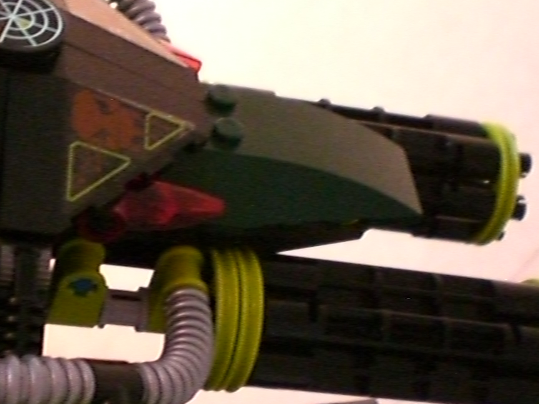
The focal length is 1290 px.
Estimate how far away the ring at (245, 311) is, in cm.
21.6
